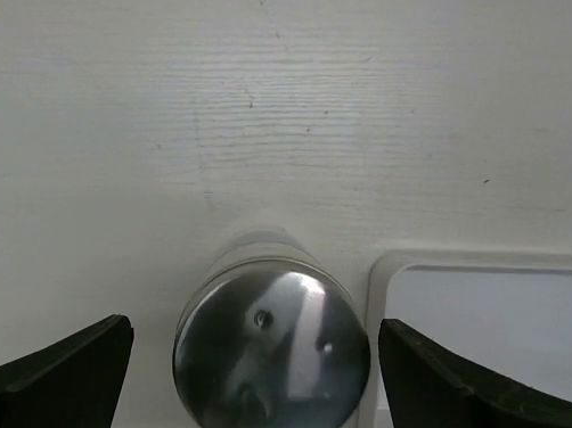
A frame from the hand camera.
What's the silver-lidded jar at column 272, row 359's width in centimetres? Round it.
6 centimeters

